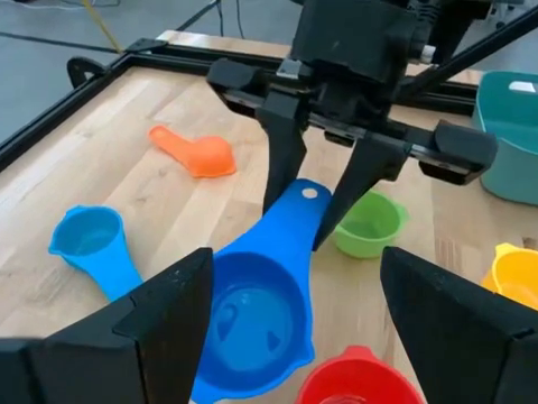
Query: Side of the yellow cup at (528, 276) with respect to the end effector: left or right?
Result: right
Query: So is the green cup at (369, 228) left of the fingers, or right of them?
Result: right
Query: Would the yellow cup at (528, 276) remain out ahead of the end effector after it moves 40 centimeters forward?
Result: nope
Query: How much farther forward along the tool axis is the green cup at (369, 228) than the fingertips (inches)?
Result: roughly 10.5 inches
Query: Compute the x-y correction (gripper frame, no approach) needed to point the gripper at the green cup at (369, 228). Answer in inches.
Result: 3.9 inches right / 4.0 inches down
